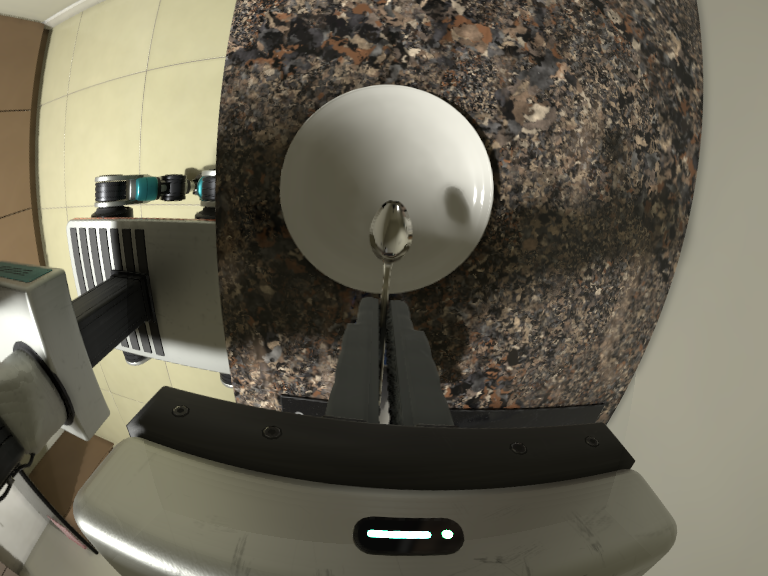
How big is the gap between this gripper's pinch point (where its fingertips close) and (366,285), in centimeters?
11.8

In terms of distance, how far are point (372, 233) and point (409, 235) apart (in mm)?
25

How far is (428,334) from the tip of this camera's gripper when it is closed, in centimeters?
16.9

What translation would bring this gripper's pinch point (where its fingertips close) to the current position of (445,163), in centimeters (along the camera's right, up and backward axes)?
(5.9, 13.5, -8.1)

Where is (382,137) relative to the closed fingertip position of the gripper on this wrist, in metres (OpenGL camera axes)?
(0.000, 0.157, -0.074)

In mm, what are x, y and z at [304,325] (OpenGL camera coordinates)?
(-90, -42, -360)

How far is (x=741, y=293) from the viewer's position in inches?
8.62

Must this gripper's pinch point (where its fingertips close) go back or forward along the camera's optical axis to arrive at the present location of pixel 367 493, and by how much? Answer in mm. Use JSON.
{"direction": "back", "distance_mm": 154}

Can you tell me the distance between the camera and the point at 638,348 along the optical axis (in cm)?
38.4

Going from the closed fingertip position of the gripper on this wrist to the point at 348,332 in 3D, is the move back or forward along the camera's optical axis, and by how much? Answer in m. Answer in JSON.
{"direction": "back", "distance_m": 0.059}

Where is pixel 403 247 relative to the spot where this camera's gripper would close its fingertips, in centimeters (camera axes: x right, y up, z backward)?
(1.4, 4.5, -1.0)

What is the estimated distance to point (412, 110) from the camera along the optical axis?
26.7 centimetres

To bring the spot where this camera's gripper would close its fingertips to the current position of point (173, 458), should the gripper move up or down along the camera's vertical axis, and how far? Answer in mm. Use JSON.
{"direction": "down", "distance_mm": 16}

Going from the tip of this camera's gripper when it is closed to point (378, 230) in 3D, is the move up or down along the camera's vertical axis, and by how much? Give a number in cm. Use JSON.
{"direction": "up", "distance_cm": 5.7}

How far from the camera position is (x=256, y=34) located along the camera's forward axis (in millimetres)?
241

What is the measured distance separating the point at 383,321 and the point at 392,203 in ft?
0.267

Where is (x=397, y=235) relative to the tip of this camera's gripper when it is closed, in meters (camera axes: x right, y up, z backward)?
(0.010, 0.054, -0.015)

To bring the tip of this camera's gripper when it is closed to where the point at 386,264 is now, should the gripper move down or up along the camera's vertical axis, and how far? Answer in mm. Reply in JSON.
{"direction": "up", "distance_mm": 33}

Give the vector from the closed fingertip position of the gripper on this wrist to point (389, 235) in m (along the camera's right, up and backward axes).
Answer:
(0.005, 0.054, -0.015)

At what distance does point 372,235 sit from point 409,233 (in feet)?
0.082
